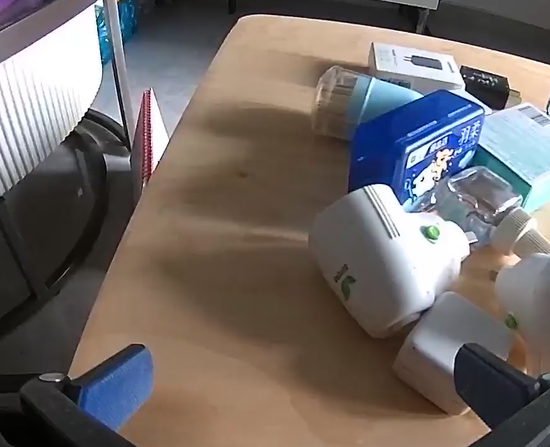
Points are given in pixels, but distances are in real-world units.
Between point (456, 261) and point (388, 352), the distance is 5.0cm.
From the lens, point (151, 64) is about 112.6cm away.
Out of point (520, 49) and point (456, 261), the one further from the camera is point (520, 49).
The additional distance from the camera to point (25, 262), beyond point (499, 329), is 37.8cm.
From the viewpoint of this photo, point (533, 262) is 17.6cm away.
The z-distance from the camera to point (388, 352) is 19.3cm.
